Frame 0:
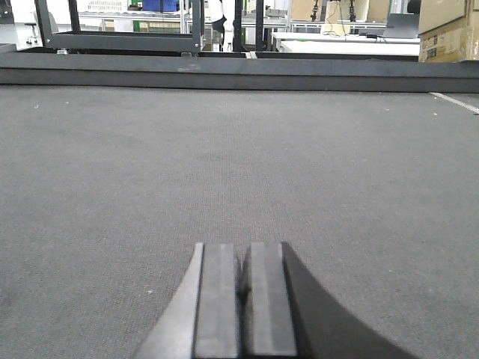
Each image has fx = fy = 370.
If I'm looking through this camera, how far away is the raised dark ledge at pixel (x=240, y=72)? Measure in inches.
37.9 in
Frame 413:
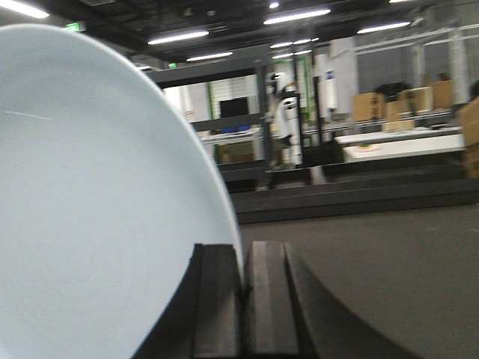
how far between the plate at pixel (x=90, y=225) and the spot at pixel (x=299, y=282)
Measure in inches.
3.9 in
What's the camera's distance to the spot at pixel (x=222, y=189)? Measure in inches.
4.9 in
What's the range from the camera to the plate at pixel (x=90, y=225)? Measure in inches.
6.0 in
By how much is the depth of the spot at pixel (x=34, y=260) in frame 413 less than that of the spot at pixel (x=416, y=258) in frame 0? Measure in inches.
7.6 in
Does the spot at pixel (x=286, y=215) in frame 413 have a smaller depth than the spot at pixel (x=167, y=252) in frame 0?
no
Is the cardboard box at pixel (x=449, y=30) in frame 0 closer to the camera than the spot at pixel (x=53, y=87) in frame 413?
no
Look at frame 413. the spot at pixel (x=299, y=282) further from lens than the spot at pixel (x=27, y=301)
no
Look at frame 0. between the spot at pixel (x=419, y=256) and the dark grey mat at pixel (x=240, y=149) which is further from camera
the dark grey mat at pixel (x=240, y=149)
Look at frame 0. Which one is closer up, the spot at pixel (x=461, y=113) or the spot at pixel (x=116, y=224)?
the spot at pixel (x=116, y=224)
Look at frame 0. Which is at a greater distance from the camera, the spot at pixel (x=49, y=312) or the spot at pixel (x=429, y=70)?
the spot at pixel (x=429, y=70)
